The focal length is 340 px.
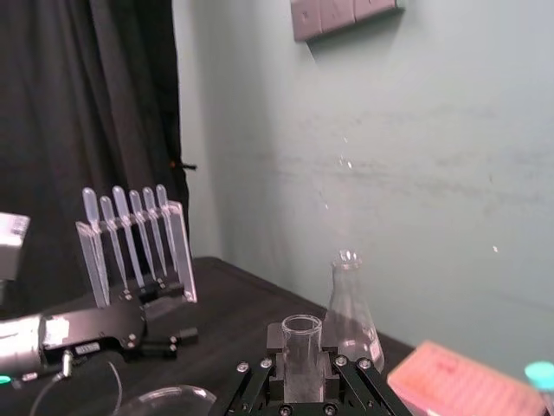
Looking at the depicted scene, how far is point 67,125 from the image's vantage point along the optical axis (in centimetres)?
98.8

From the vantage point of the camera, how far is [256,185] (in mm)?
1155

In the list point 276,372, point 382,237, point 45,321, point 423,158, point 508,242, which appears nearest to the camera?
point 276,372

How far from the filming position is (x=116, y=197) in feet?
1.782

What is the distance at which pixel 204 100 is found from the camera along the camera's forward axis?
126.5 cm

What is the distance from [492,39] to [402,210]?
0.352 metres

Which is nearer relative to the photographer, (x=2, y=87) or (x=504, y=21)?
(x=504, y=21)

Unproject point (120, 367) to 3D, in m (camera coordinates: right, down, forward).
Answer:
(-0.232, 0.229, 0.498)

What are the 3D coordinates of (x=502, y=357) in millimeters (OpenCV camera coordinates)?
(440, 287, 662)

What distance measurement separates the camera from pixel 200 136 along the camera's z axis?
1357 mm

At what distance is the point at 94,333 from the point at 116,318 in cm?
2.6

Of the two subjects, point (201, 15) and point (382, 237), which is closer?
point (382, 237)

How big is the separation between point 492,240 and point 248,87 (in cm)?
78.0

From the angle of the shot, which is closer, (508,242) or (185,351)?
(185,351)

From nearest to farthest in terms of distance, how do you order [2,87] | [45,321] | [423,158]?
[45,321] < [423,158] < [2,87]

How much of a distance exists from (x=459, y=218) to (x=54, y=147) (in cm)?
109.3

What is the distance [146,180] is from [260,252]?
1.670ft

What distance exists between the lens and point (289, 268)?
3.719ft

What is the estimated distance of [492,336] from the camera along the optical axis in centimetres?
66.8

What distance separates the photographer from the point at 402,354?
0.468 meters

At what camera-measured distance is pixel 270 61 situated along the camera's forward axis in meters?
0.948

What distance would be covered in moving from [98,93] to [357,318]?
86.1 centimetres

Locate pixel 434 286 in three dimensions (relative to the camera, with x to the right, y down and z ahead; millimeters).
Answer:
(342, 164, 739)
